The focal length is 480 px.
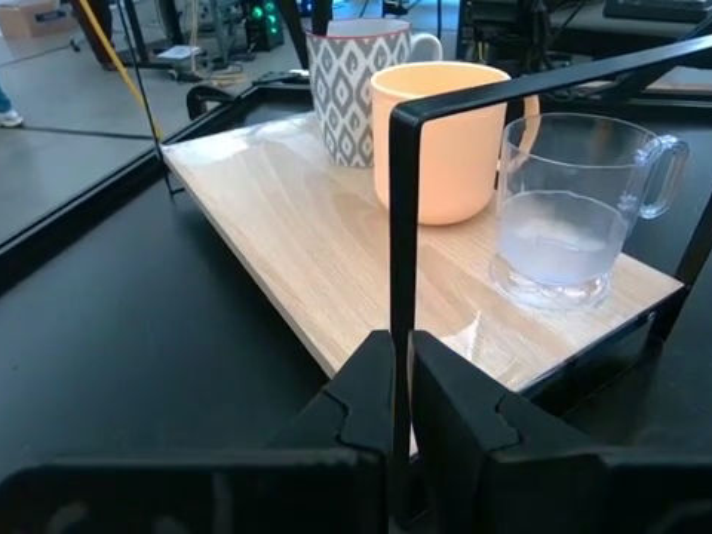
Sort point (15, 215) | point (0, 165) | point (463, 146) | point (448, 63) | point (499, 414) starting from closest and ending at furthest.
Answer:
1. point (499, 414)
2. point (463, 146)
3. point (448, 63)
4. point (15, 215)
5. point (0, 165)

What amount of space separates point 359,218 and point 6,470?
0.257 m

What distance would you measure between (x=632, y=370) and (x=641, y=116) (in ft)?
1.544

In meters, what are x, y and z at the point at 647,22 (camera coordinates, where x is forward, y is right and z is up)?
(0.794, 0.485, 0.406)

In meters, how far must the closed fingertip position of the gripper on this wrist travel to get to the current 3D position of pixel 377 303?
0.169

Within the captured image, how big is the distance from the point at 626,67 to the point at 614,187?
0.280 ft

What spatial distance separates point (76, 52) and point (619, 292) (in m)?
6.453

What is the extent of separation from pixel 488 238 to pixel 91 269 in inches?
12.76

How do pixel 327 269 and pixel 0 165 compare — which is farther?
pixel 0 165

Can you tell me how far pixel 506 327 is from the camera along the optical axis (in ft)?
0.851

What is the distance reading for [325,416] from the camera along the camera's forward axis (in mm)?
66

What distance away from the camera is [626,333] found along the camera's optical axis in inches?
10.58

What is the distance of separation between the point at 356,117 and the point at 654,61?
0.268 m

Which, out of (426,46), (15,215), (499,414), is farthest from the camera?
(15,215)

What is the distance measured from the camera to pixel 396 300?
0.143 m

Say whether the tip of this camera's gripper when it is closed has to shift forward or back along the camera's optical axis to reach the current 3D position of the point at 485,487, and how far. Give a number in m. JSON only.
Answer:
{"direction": "back", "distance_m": 0.050}

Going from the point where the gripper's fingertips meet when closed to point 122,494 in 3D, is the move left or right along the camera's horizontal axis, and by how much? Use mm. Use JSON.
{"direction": "left", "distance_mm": 28}

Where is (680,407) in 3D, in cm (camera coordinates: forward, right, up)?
(26.1, 17.9, -7.7)

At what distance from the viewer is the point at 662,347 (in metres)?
0.298

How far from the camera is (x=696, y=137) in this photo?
0.567 m

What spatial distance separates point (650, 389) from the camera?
27.3 centimetres

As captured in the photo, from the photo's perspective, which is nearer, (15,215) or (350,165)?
(350,165)

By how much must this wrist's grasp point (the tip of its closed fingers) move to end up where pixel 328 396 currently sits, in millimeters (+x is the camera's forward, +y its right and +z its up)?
(-37, -14, 1)

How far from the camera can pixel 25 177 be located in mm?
2766

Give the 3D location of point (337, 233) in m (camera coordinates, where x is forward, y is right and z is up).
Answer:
(0.337, -0.013, 0.023)

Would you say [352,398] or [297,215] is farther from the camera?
[297,215]

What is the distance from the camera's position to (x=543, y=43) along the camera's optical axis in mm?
603
